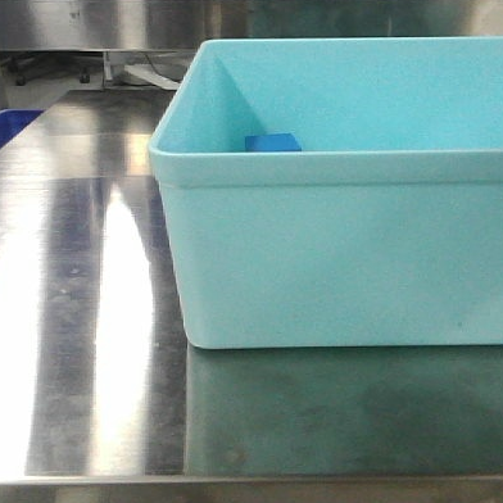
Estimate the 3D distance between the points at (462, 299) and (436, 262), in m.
0.023
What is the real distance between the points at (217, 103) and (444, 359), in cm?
26.5
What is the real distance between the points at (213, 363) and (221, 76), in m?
0.245
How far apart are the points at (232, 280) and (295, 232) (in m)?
0.036
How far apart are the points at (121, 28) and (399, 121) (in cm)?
36.2
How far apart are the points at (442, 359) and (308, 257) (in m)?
0.085
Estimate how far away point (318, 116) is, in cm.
48.3
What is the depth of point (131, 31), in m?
0.691
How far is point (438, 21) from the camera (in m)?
0.686
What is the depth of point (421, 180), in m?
0.253
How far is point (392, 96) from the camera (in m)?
0.475
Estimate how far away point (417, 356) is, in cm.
29.6
